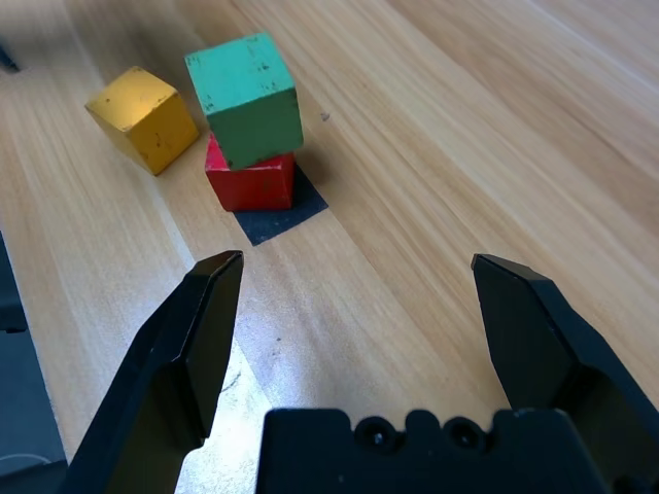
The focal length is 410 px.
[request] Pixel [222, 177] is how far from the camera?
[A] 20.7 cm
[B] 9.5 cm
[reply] [A]
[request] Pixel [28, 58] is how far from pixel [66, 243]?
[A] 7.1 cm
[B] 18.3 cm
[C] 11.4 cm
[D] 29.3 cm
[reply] [B]
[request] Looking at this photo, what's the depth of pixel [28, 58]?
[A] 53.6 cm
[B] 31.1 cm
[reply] [B]
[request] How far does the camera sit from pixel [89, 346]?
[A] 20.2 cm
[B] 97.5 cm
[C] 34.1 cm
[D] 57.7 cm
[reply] [A]
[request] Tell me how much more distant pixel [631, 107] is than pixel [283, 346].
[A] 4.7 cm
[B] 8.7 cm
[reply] [A]
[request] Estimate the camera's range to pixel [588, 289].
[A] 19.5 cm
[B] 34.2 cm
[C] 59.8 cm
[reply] [A]
